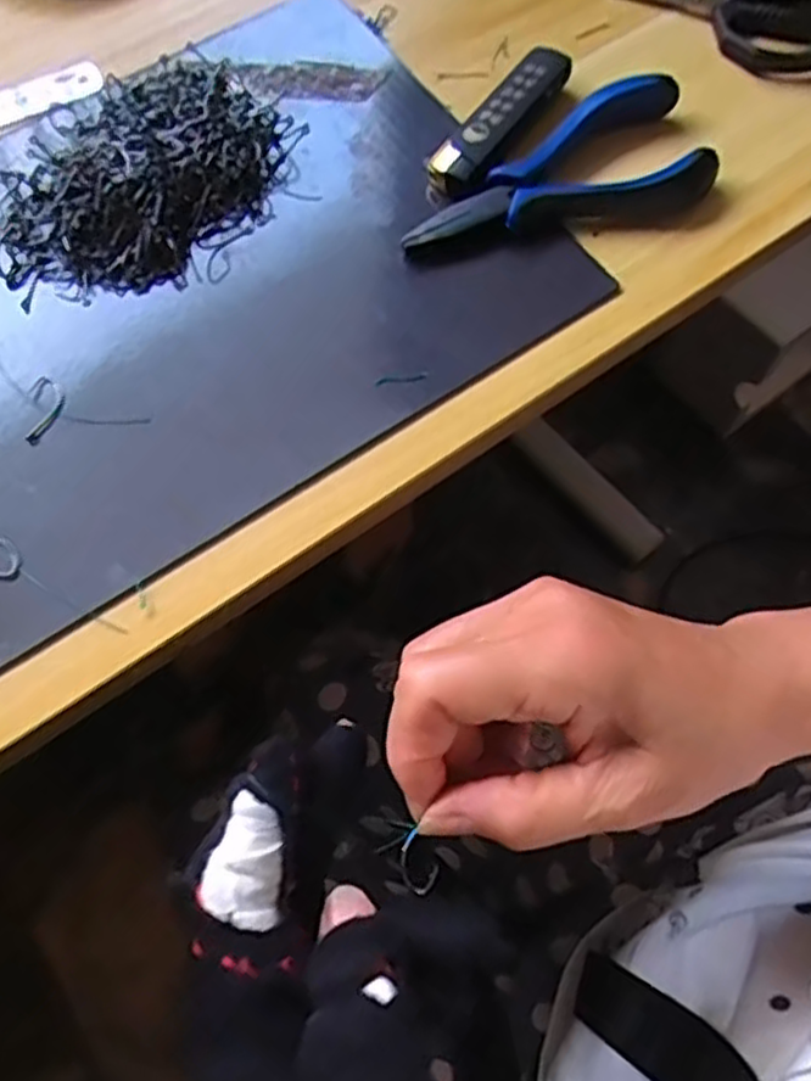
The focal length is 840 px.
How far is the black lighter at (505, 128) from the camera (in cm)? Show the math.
Edge pixels: (566, 55), (437, 188)
Real size parallel to the image plane: about 7.3 cm
Apparent size = sqrt((566 - 437)^2 + (188 - 55)^2) = 185 px
Distance from the camera = focal length * real size / apparent size = 840 * 7.3 / 185 = 33.1 cm
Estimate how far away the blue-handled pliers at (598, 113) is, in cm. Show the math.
Edge pixels: (403, 251), (678, 97)
Real size parallel to the image plane: about 12.0 cm
Apparent size = sqrt((678 - 403)^2 + (251 - 97)^2) = 315 px
Distance from the camera = focal length * real size / apparent size = 840 * 12.0 / 315 = 32.0 cm
